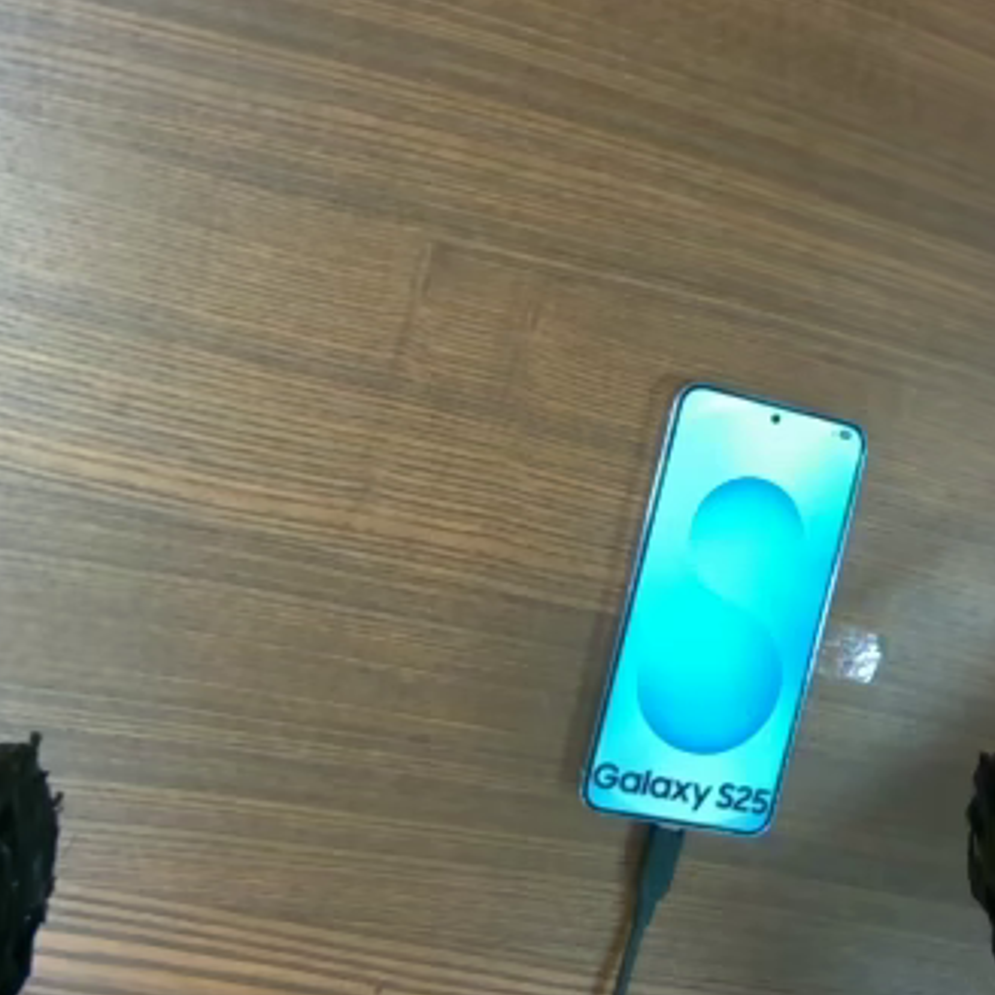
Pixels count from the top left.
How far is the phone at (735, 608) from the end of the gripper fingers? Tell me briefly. Around 24.6 cm to the phone at (735, 608).
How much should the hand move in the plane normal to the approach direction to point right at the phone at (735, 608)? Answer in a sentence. Move the gripper 6.9 cm right and 11.8 cm down.
